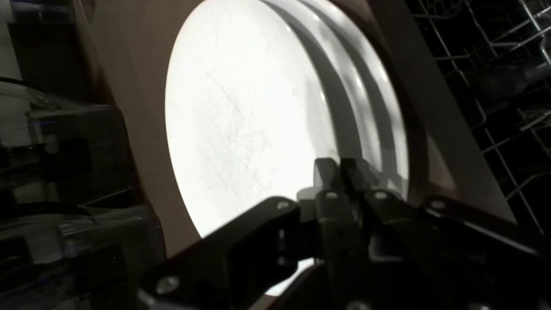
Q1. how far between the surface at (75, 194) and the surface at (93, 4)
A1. About 30.9 cm.

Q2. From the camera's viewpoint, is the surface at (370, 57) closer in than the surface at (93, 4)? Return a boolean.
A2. true

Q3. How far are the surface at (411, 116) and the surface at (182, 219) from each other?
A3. Approximately 35.5 cm.

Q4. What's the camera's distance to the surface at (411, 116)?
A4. Around 17.1 cm.

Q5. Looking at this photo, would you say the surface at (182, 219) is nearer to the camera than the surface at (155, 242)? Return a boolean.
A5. true

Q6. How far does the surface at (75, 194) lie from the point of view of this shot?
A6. 55.1 cm from the camera.

